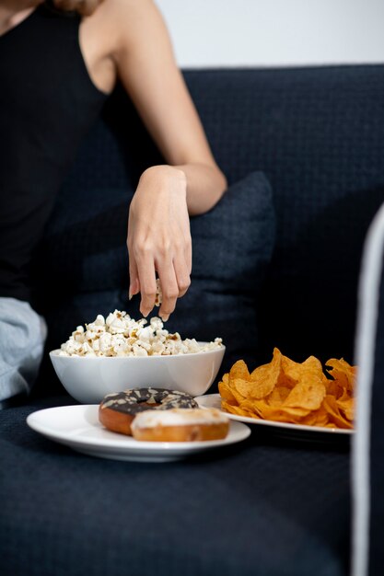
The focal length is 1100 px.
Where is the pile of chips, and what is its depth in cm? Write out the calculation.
Location: (292, 392)
Endpoints: (218, 386), (353, 394)
Span in pixels = √((353 - 218)² + (394 - 386)²) = 135 px
Physical span ≈ 14.2 cm
Depth = focal length × physical span / span in pixels = 1100 × 14.2 / 135 = 115.7 cm
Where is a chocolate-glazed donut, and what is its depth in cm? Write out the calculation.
Location: (138, 403)
Endpoints: (98, 415), (190, 395)
Span in pixels = √((190 - 98)² + (415 - 395)²) = 94 px
Physical span ≈ 9.6 cm
Depth = focal length × physical span / span in pixels = 1100 × 9.6 / 94 = 112.3 cm
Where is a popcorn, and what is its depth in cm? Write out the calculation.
Location: (129, 338)
Endpoints: (70, 336), (221, 341)
Span in pixels = √((221 - 70)² + (341 - 336)²) = 151 px
Physical span ≈ 17.2 cm
Depth = focal length × physical span / span in pixels = 1100 × 17.2 / 151 = 125.3 cm
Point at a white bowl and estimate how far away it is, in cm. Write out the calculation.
Location: (136, 374)
Endpoints: (57, 375), (217, 370)
Span in pixels = √((217 - 57)² + (375 - 370)²) = 160 px
Physical span ≈ 17.9 cm
Depth = focal length × physical span / span in pixels = 1100 × 17.9 / 160 = 123.1 cm
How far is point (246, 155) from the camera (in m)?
1.611
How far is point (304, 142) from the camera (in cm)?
156.8
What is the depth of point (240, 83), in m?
1.649
